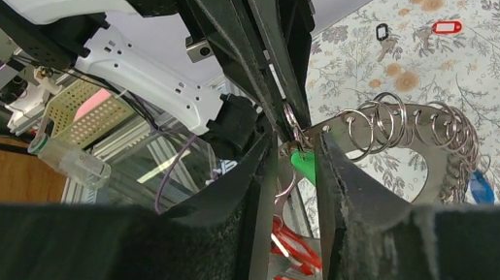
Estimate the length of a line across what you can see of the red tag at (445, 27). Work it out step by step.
Physical size ≈ 4.7 cm
Endpoints: (432, 28), (461, 26)
Apparent size = √((461 − 432)² + (28 − 26)²) = 29 px
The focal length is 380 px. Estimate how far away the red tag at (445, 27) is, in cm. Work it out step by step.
Distance = focal length × physical size / apparent size = 380 × 4.7 / 29 = 61.6 cm
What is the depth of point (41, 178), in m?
2.147
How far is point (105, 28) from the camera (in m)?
0.493
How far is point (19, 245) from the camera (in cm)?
3.2
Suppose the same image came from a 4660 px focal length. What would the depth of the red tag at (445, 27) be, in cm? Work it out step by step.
Distance = focal length × physical size / apparent size = 4660 × 4.7 / 29 = 755.2 cm
